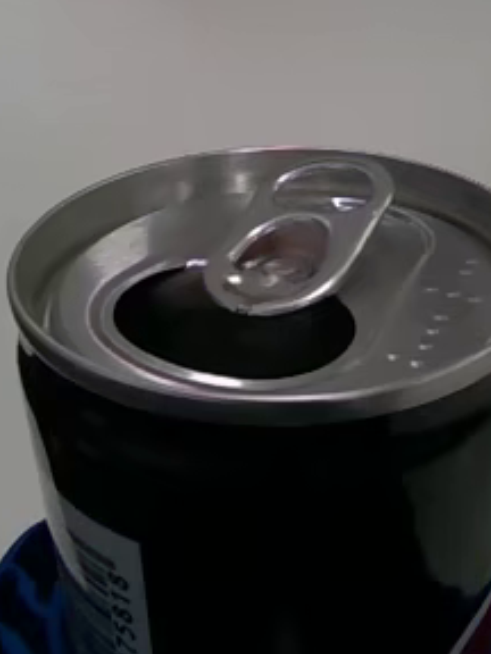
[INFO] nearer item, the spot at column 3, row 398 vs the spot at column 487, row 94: the spot at column 3, row 398
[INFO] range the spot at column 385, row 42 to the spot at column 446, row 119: 6 cm
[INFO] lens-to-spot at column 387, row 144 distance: 29 cm
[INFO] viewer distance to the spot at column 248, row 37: 35 cm
